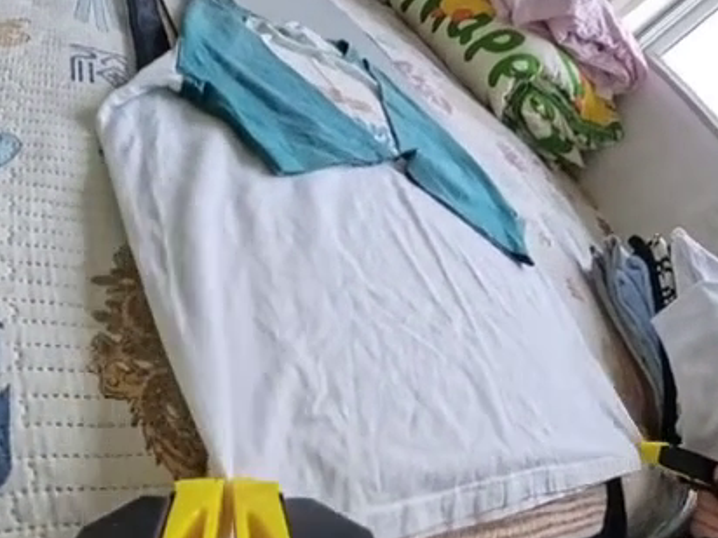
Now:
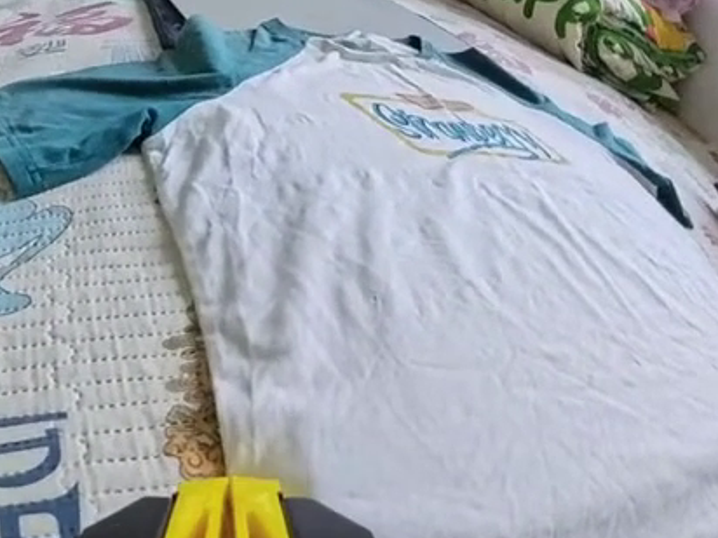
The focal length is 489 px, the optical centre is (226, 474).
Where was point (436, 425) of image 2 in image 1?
[310, 388]
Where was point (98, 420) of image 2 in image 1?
[31, 333]
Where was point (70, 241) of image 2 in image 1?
[16, 169]
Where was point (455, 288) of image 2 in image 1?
[342, 283]
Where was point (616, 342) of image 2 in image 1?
[466, 353]
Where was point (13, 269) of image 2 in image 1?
out of view
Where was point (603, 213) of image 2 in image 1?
[481, 247]
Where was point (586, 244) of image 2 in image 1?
[459, 270]
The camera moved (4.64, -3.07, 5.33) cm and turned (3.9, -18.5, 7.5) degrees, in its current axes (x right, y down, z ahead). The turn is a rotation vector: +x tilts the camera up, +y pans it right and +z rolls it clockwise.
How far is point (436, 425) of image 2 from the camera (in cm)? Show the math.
Same point in image 1: (310, 388)
Lens distortion: too large to triangulate
Estimated depth ≈ 32.5 cm
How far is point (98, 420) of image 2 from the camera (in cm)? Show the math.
Same point in image 1: (31, 333)
Lens distortion: too large to triangulate
Estimated depth ≈ 31.9 cm
